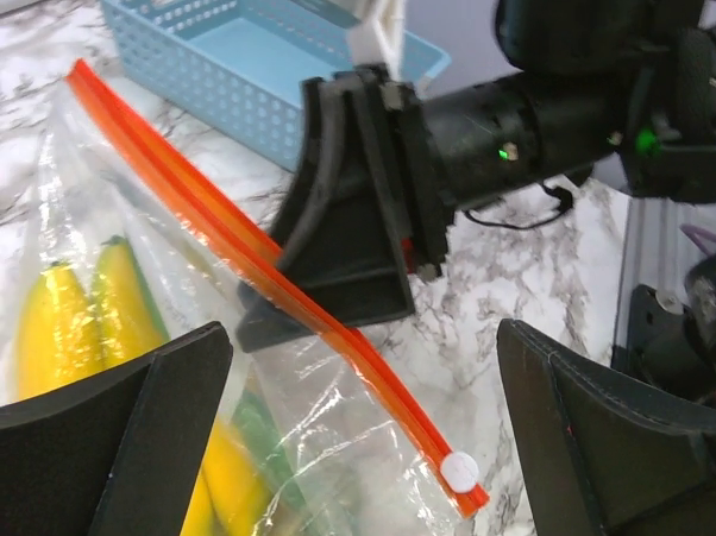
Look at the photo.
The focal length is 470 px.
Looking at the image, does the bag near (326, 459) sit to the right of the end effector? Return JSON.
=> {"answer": false}
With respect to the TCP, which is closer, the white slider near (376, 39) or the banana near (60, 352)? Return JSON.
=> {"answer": "white slider"}
